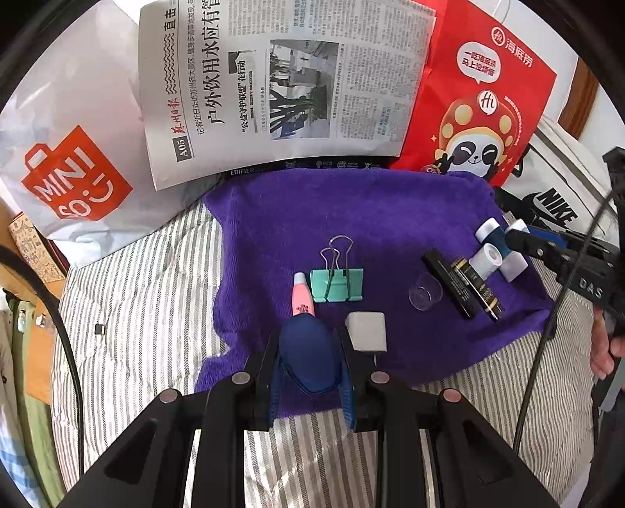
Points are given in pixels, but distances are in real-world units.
distance from the point at x=294, y=202 to the point at x=277, y=81 is roughly 4.9 in
The camera depth at the point at x=294, y=202 is 9.3 in.
The distance between the lens and the point at x=239, y=389 is 2.8 in.
The range from the camera to the point at x=277, y=81 is 6.4 in.
For the point at x=297, y=319 versus the point at x=227, y=110, closer to the camera is the point at x=297, y=319.
For the point at x=456, y=237 versus the point at x=204, y=343, closer to the camera is the point at x=204, y=343.
The actual distance between the point at x=297, y=319 and the point at x=456, y=237 is close to 9.5 in.
